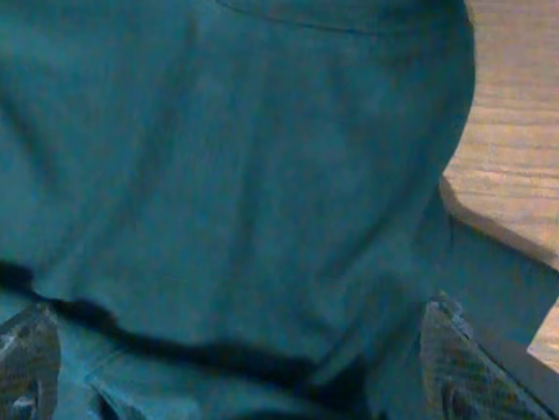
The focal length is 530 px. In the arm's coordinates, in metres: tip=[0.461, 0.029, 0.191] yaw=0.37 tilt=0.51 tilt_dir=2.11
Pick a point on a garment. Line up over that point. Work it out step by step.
Garment: at (115, 117)
Spot straight below the gripper: (272, 239)
Gap right in the image ≈ -0.089 m
Gap up in the image ≈ 0.068 m
Image right, in the arm's axes = (cos(yaw), sin(yaw)) = (cos(0.37), sin(0.37)) = (0.932, 0.362)
Image up, in the arm's axes = (-sin(yaw), cos(yaw)) = (-0.362, 0.932)
Move = gap right × image right + gap up × image up = -0.089 × (0.932, 0.362) + 0.068 × (-0.362, 0.932) = (-0.108, 0.031) m
Target = tip + move = (0.461, 0.029) + (-0.108, 0.031) = (0.353, 0.060) m
Distance to move = √((-0.108)² + 0.031²) = 0.112 m
Lined up before the move (within 0.02 m)? 0.112 ≥ 0.02, so no
